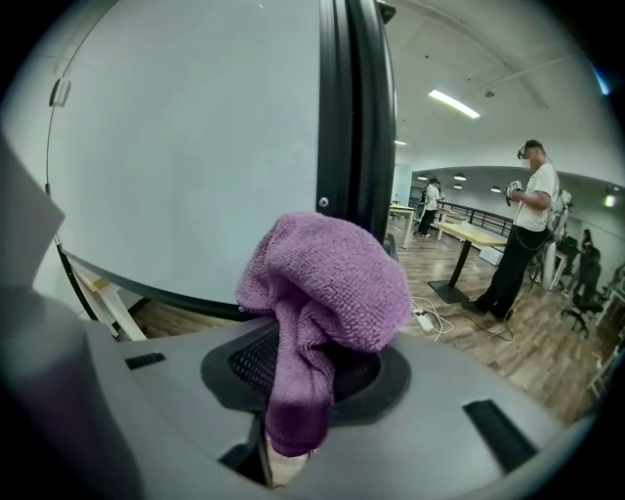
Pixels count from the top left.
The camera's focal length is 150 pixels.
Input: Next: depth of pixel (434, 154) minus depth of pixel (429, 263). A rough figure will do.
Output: I'd say 5 feet.
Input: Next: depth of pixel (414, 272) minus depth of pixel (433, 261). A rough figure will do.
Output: I'd say -1 foot.
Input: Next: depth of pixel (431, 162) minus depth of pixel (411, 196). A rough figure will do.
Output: I'd say -3 feet.
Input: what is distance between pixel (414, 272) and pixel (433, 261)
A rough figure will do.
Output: I'd say 2 feet.
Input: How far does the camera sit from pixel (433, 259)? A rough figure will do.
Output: Looks like 7 feet.
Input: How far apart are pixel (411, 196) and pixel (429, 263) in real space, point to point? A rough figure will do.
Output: roughly 12 feet
